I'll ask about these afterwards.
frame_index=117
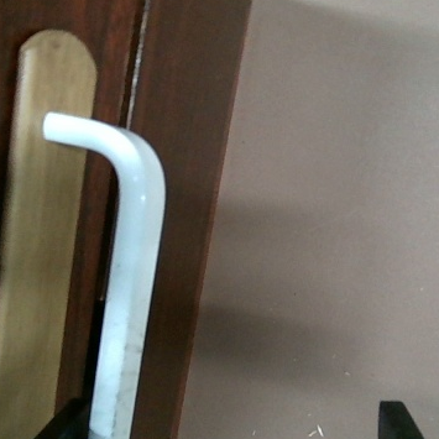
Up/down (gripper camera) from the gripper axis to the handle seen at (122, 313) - Up.
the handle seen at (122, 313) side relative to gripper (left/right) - Left.
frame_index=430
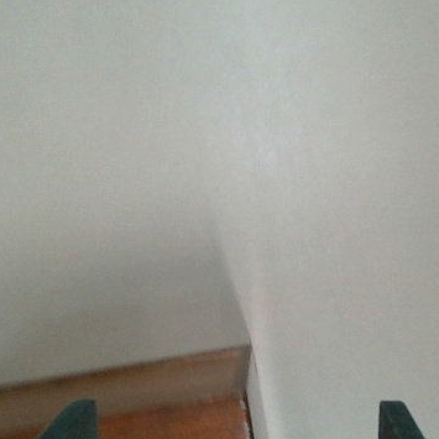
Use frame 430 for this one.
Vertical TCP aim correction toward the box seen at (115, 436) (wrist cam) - Down.
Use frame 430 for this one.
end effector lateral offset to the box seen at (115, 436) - 0.10 m left.
